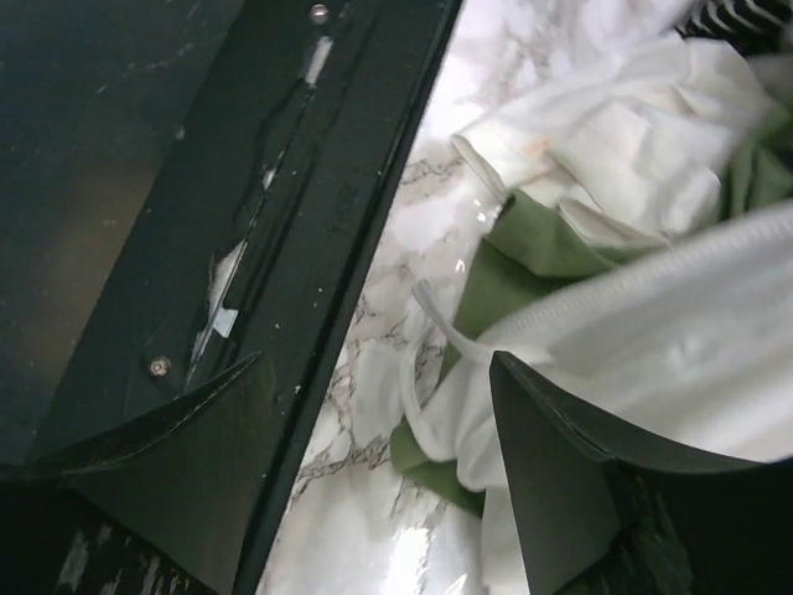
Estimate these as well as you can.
How much space is there between your fingertips and the white cloth @ (623, 143)? Use a full sentence. Answer: The gap between the jaw tips and the white cloth @ (623, 143) is about 20.8 centimeters.
